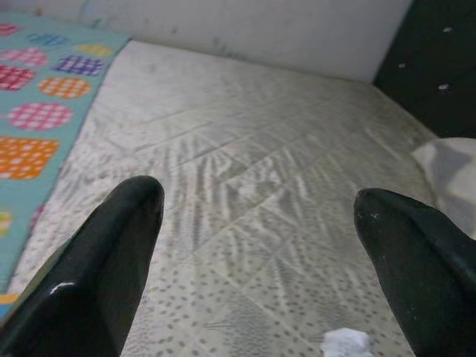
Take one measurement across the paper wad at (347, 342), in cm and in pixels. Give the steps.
True size ≈ 6.8 cm
Opposite edges: (322, 342), (370, 342)
Size in pixels = 370 − 322 = 48 px
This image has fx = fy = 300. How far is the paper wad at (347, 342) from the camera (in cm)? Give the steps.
Depth = focal length × true size / size in pixels = 300 × 6.8 / 48 = 42.5 cm
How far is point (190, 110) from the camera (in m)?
0.884
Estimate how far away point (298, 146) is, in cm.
86.1
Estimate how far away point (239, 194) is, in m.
0.638
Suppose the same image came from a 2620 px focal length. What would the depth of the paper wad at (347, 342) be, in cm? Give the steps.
Depth = focal length × true size / size in pixels = 2620 × 6.8 / 48 = 371.2 cm
